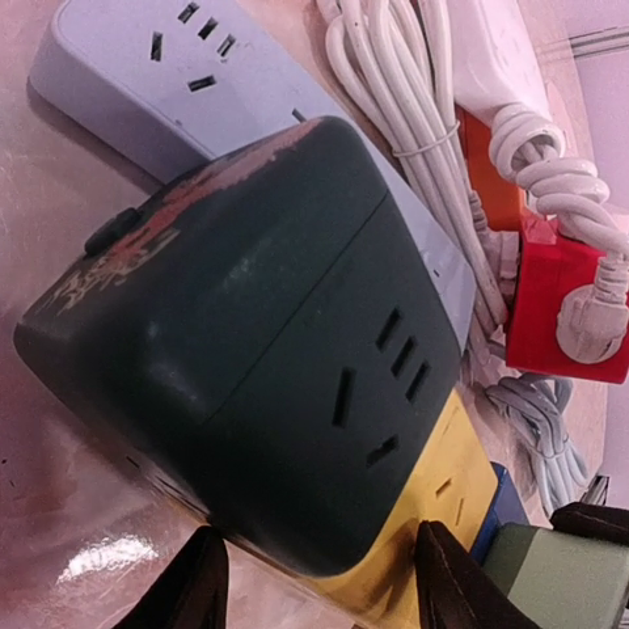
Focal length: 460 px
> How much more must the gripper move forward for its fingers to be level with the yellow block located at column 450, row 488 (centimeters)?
1.3 cm
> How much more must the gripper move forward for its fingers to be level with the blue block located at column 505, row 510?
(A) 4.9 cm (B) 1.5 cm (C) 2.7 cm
C
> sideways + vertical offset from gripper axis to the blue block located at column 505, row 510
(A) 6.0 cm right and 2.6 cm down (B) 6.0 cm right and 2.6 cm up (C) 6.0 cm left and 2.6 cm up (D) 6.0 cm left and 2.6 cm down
A
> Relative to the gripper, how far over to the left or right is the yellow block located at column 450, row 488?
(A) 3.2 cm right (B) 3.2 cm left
A
